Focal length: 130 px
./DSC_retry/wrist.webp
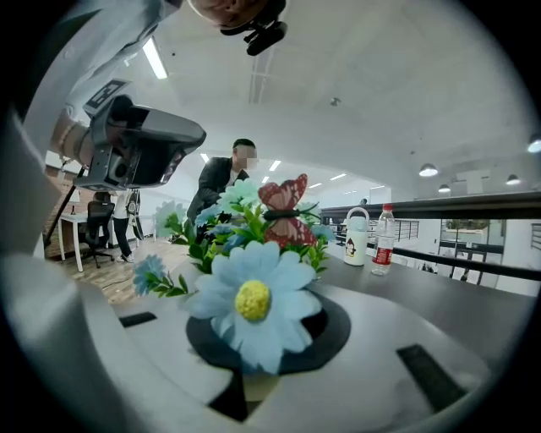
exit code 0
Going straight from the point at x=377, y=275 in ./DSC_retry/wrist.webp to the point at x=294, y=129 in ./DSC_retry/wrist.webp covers 3.09 m.
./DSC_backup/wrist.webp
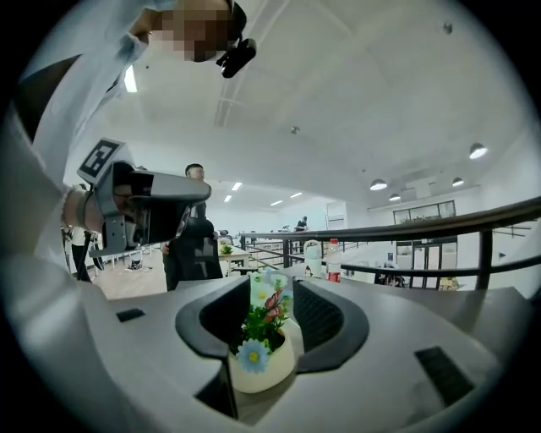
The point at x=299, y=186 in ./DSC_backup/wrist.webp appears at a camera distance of 3.53 m.
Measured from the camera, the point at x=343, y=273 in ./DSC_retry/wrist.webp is 0.37 m away.
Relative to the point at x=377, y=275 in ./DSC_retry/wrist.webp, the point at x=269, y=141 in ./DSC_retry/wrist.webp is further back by 2.21 m.
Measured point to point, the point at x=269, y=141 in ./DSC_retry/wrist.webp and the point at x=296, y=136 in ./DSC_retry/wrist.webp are 0.62 m apart.
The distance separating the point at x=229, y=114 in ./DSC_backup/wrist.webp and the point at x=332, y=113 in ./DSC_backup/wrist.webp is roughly 2.35 m.
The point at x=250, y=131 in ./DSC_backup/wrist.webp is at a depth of 2.79 m.
